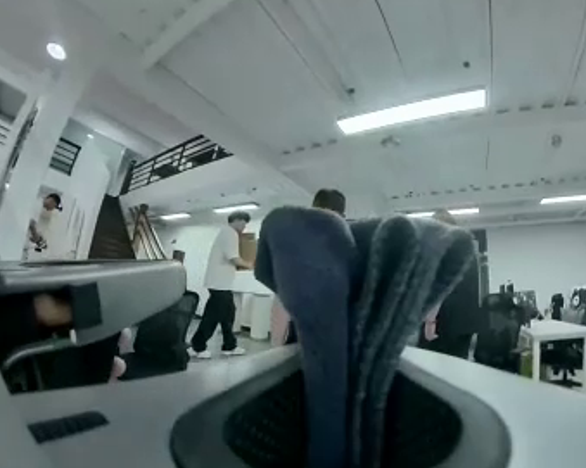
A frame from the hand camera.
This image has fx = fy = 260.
Which is farther from the spot the photo was taken from, the spot at (210, 227) or the spot at (149, 63)?
Answer: The spot at (210, 227).
i need the depth for the spot at (196, 204)
Measure in feet.
Answer: 17.5 feet.
what is distance between the spot at (557, 328) and the spot at (408, 196)
Measure in feet.
Answer: 10.0 feet.
